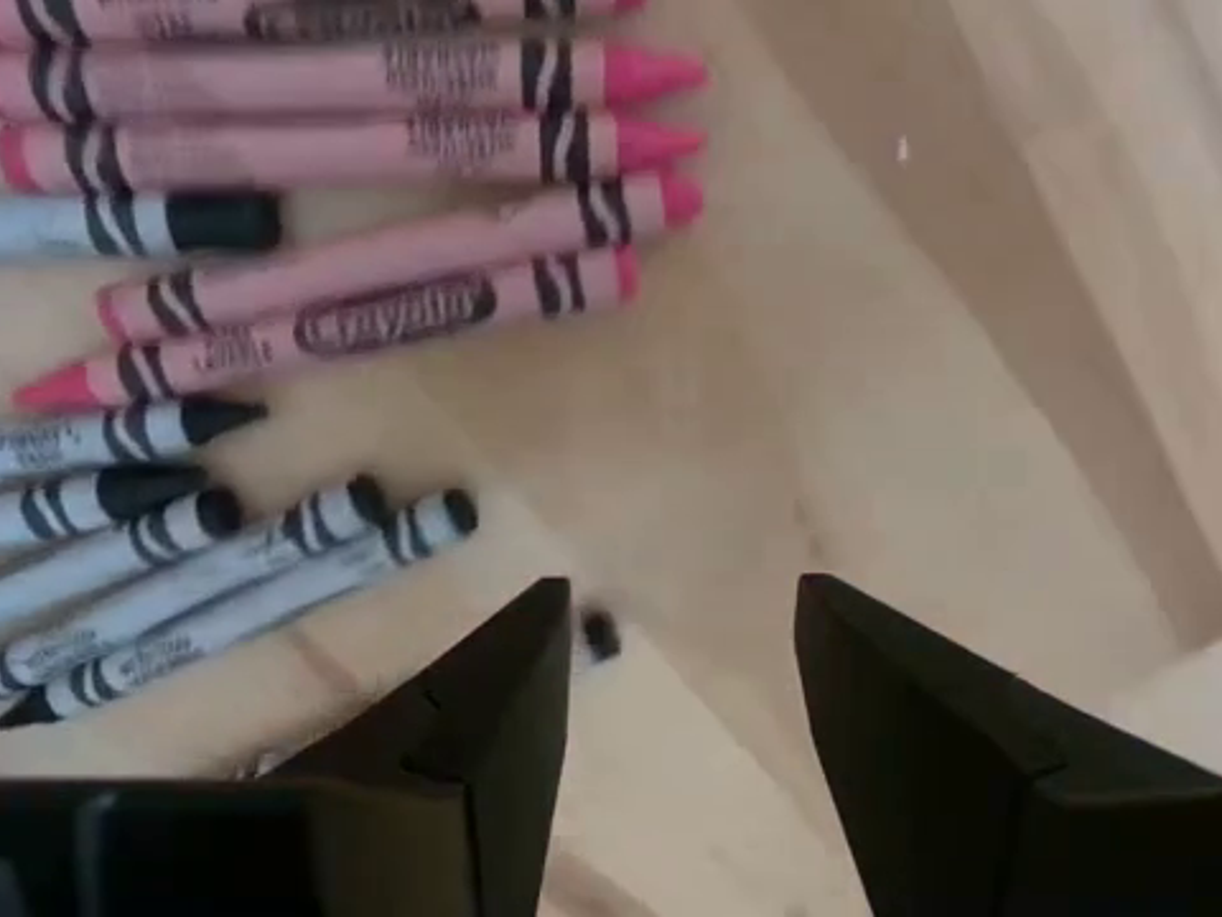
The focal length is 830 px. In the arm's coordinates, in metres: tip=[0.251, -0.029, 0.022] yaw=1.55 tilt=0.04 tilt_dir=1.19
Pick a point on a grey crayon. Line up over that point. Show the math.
Grey crayon: at (436, 520)
Spot straight below the gripper: (672, 503)
Gap right in the image ≈ -0.038 m
Gap up in the image ≈ 0.001 m
Image right, in the arm's axes = (cos(yaw), sin(yaw)) = (cos(1.55), sin(1.55)) = (0.021, 1.000)
Image up, in the arm's axes = (-sin(yaw), cos(yaw)) = (-1.000, 0.021)
Move = gap right × image right + gap up × image up = -0.038 × (0.021, 1.000) + 0.001 × (-1.000, 0.021) = (-0.002, -0.038) m
Goal = tip + move = (0.251, -0.029) + (-0.002, -0.038) = (0.249, -0.067) m
Length of the move = √((-0.002)² + (-0.038)²) = 0.038 m
Lined up already (within 0.02 m)? 0.038 ≥ 0.02, so no
